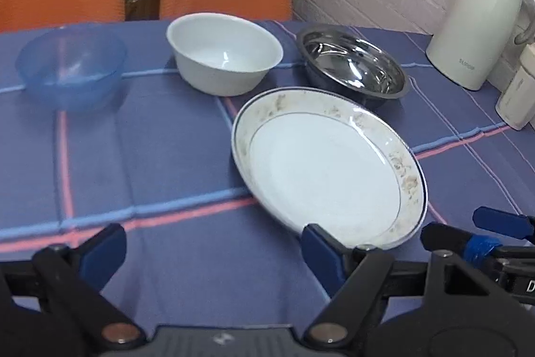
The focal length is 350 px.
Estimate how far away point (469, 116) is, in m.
0.45
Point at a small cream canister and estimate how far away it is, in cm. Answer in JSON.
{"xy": [529, 87], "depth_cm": 41.8}
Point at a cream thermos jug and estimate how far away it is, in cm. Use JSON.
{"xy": [486, 18], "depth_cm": 44.1}
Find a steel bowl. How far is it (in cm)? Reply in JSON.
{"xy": [353, 65], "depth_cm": 41.0}
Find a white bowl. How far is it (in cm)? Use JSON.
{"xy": [224, 52], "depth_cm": 37.7}
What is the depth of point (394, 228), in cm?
24.6
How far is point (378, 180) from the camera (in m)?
0.30
